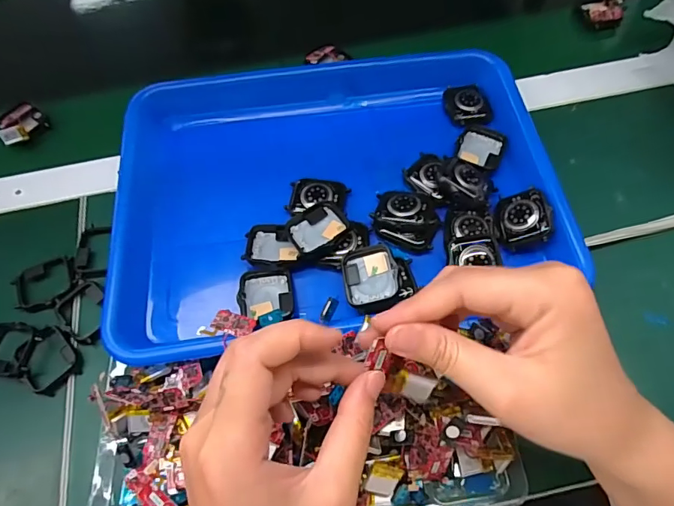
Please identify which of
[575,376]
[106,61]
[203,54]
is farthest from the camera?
[106,61]

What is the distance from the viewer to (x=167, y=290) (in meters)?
0.343

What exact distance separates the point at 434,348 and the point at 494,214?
0.177 metres

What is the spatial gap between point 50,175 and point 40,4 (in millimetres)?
1548

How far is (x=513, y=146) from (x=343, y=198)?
14.5 cm

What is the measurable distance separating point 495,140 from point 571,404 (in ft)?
0.826

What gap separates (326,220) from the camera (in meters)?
0.343

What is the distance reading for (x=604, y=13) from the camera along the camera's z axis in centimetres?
46.0

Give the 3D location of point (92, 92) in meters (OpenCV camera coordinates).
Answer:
(-0.948, -0.622, 1.795)

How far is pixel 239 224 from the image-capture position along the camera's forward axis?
392 millimetres

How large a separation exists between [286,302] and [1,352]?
0.215m

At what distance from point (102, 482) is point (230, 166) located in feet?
0.814

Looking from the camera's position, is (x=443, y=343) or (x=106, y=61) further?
(x=106, y=61)

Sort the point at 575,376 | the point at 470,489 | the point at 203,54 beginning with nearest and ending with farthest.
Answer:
1. the point at 575,376
2. the point at 470,489
3. the point at 203,54

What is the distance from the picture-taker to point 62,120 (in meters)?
1.699

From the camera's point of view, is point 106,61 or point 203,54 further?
point 106,61

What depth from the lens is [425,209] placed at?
13.25 inches

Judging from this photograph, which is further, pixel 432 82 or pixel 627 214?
pixel 432 82

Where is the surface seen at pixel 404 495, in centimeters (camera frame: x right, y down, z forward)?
(4.0, 14.4, 27.4)

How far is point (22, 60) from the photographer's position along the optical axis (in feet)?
4.921

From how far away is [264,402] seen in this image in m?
0.171

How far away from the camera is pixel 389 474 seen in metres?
0.265

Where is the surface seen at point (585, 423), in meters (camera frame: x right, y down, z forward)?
(0.100, 0.069, 0.186)
